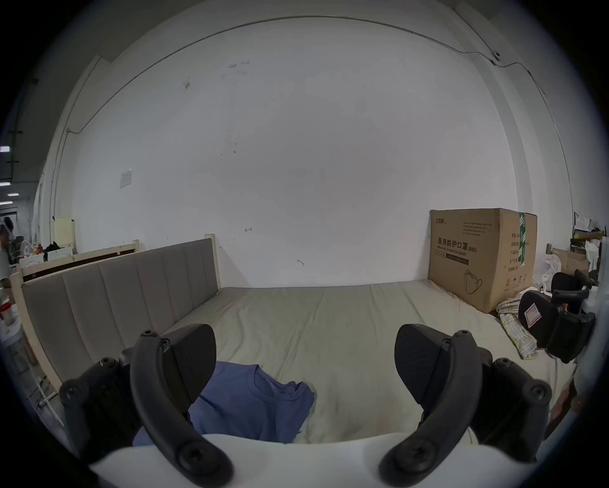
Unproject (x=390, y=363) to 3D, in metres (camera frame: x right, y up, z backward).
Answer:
(0.259, -0.358, -0.429)

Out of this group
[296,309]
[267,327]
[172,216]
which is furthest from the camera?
[172,216]

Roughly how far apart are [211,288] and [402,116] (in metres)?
1.755

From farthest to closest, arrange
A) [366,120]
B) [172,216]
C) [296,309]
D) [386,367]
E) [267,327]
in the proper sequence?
[172,216] > [366,120] > [296,309] > [267,327] > [386,367]

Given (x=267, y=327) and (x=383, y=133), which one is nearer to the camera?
(x=267, y=327)

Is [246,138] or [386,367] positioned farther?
[246,138]

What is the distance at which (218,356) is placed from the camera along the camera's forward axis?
18.92 inches

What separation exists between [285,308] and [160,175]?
4.707 ft

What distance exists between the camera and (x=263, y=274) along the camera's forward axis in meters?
1.170

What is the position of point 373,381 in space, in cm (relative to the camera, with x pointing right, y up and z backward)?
(18.4, -36.8, -37.2)

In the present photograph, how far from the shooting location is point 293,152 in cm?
105.0

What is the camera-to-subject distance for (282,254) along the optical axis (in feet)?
3.758

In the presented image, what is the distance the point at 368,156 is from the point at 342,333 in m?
1.022

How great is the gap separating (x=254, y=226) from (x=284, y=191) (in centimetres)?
29.7

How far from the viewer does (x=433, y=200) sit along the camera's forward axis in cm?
103.3

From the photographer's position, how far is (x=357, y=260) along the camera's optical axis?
1.124 meters

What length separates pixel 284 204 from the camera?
110.1cm

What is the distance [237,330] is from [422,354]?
73.7 centimetres

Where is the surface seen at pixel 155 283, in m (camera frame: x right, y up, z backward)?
(-0.623, -0.160, -0.574)

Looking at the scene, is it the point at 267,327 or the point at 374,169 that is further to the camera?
the point at 374,169

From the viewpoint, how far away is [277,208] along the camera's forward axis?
1108 mm

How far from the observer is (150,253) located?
0.576 meters

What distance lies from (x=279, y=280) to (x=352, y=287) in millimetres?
479
